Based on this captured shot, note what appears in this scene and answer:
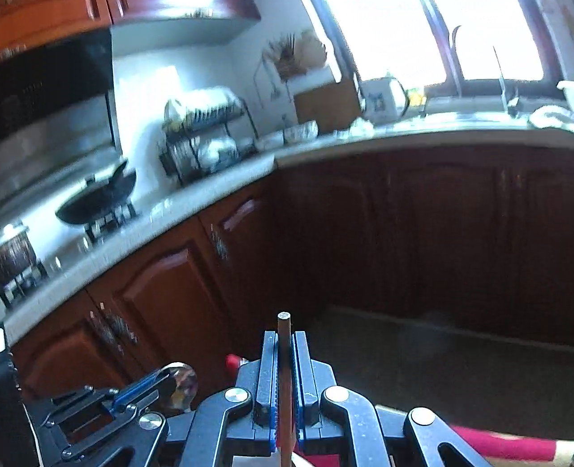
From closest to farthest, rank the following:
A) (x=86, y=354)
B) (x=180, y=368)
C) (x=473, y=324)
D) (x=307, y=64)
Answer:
1. (x=180, y=368)
2. (x=86, y=354)
3. (x=473, y=324)
4. (x=307, y=64)

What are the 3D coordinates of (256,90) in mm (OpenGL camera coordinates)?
(-185, 906, -1575)

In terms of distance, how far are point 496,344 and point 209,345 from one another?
1068mm

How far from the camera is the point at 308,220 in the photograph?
1089mm

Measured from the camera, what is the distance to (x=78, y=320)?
524 millimetres

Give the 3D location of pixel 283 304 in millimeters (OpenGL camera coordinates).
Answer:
(-14, -291, -1107)

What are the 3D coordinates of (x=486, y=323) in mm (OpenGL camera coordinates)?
(735, -299, -778)

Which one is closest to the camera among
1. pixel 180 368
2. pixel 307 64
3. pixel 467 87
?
pixel 180 368

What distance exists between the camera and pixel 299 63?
50.87 inches

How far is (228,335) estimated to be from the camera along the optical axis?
0.888 meters

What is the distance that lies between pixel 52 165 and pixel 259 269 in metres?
0.969

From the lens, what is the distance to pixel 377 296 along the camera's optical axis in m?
1.063

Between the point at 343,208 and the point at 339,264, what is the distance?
249 millimetres

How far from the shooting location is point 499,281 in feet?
2.265

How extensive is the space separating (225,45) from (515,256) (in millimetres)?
1916

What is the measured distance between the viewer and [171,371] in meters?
0.186

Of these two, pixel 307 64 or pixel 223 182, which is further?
pixel 307 64

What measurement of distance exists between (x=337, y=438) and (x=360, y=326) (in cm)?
117.4

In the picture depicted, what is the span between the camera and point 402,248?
893mm

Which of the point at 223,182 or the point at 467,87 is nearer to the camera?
the point at 223,182

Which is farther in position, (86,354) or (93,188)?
(93,188)

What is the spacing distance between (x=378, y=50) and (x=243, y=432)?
5.165 feet

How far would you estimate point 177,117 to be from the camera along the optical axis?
1.092 meters
